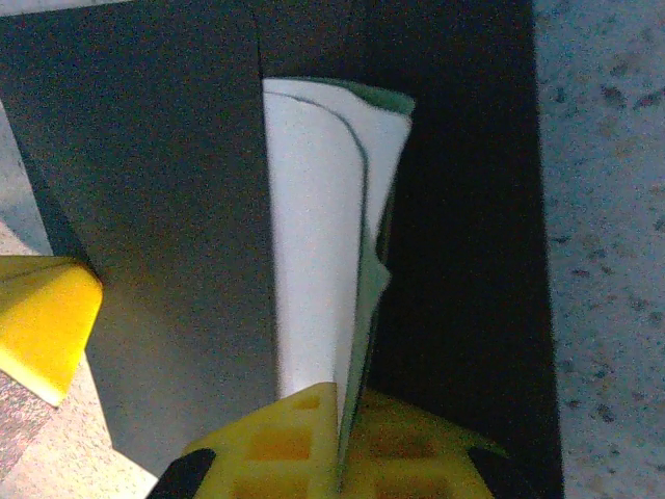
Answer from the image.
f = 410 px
the point at <451, 441> distance to camera ... 7 cm
sensor-to-point at <203, 420> distance ... 14 cm
deeper object, the point at <167, 58> vs the point at <253, 353> ... the point at <253, 353>
the point at <125, 132> distance from viewpoint ... 10 cm
the point at <237, 450> range from camera ... 6 cm
